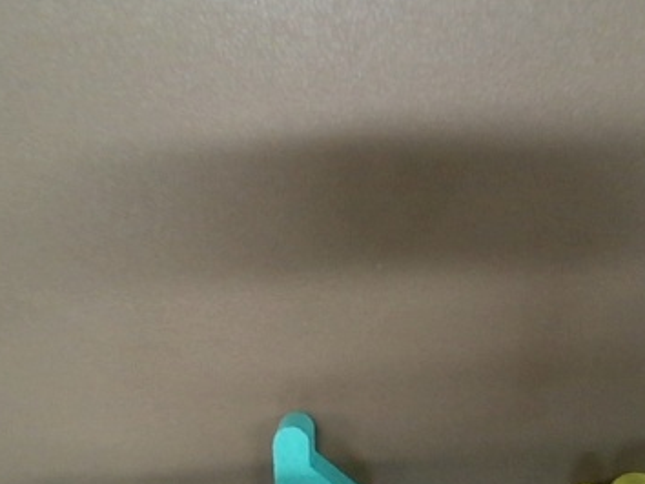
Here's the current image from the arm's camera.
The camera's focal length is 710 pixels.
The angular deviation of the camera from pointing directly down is 15°.
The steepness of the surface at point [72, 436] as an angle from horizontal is 0°.
